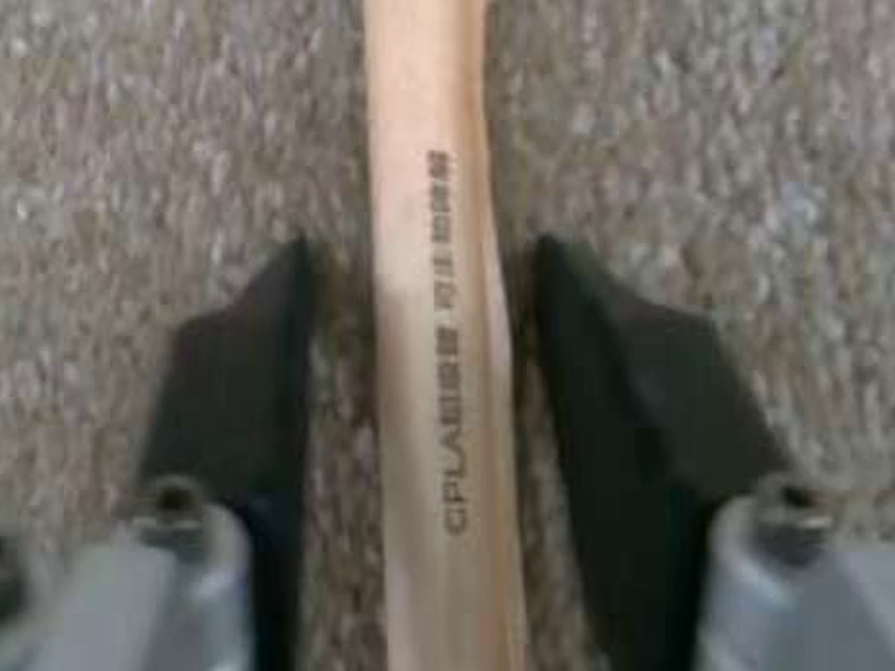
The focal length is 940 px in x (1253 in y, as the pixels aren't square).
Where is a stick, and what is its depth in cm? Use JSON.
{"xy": [429, 108], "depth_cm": 12.1}
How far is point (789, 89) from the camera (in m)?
0.137
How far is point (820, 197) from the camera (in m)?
0.135
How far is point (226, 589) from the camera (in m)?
0.081
